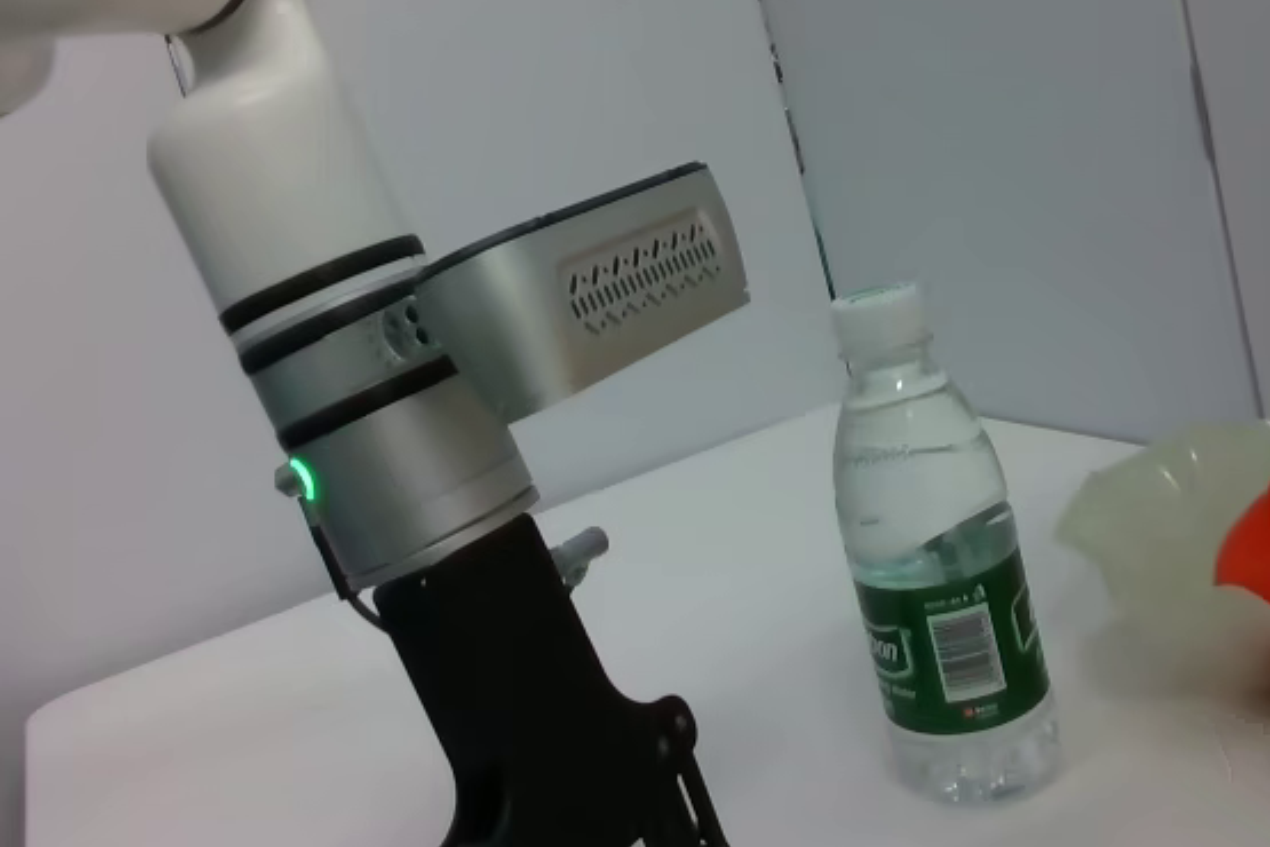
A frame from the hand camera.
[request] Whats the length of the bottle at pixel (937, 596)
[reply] I make the bottle at pixel (937, 596) about 0.179 m.
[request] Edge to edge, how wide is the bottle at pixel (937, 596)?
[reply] Just about 0.058 m.
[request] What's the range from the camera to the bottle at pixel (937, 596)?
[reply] 0.463 m.
